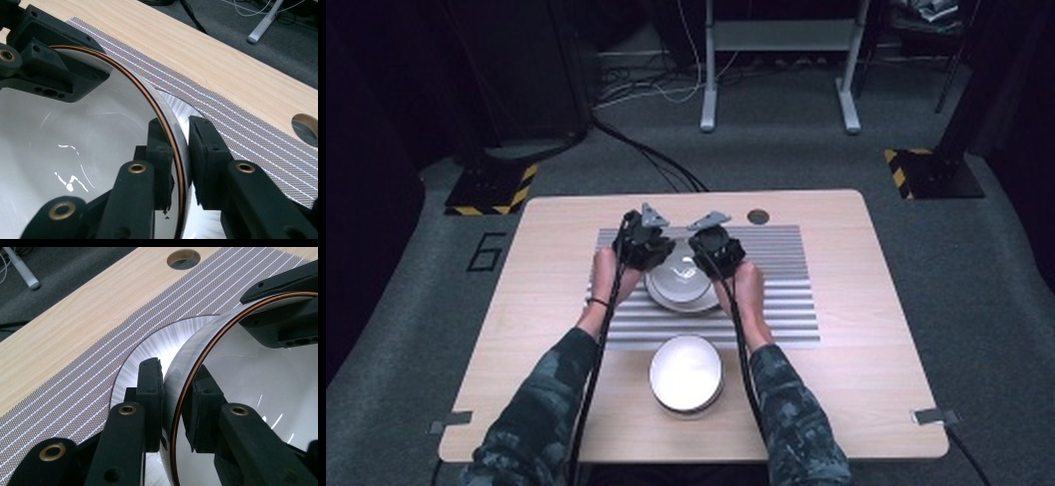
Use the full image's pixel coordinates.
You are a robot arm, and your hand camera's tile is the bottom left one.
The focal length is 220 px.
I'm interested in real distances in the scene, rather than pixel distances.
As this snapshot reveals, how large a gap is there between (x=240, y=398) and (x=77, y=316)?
242 mm

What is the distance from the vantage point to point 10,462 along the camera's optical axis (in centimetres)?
20.5

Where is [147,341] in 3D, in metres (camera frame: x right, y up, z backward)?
(-0.012, 0.025, -0.217)

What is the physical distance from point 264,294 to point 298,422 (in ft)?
0.290

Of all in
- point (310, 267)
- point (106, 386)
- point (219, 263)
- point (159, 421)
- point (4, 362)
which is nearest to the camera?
point (159, 421)

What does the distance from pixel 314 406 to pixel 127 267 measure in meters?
0.303

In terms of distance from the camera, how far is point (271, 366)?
144 millimetres

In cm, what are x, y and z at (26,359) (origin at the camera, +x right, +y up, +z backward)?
(-17.0, 1.0, -27.0)

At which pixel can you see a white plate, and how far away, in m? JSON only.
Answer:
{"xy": [150, 347], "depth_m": 0.220}

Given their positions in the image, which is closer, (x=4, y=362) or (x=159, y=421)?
(x=159, y=421)

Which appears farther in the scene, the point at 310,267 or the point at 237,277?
the point at 237,277

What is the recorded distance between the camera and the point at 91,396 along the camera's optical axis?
0.230m

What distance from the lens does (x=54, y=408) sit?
8.98 inches

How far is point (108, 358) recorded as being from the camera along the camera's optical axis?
252mm

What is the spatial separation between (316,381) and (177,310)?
0.578ft

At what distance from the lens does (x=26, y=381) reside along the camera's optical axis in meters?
0.251

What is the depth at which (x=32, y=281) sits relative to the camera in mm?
1369

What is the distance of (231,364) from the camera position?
14.1cm
